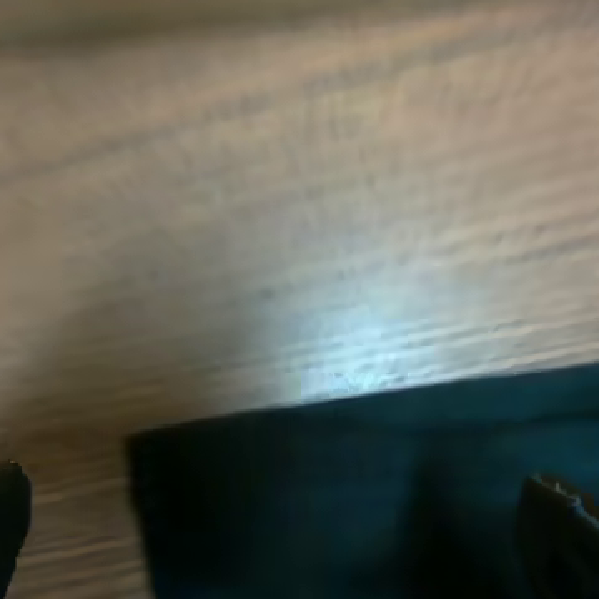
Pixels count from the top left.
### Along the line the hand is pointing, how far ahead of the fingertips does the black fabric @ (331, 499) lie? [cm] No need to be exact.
3 centimeters

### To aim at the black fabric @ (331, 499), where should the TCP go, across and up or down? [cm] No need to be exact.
right: 1 centimeter, then down: 3 centimeters

